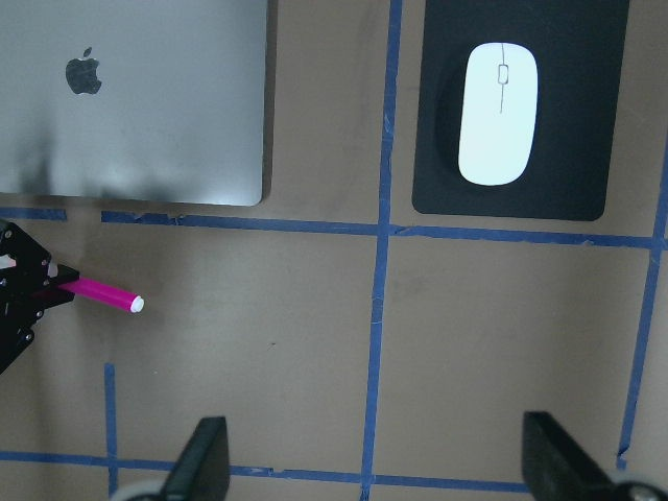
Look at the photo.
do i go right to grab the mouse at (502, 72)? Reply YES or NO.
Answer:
YES.
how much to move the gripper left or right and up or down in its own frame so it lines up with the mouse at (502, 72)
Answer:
5 in to the right and 7 in up.
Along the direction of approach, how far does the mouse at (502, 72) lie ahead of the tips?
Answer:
Approximately 9 in.
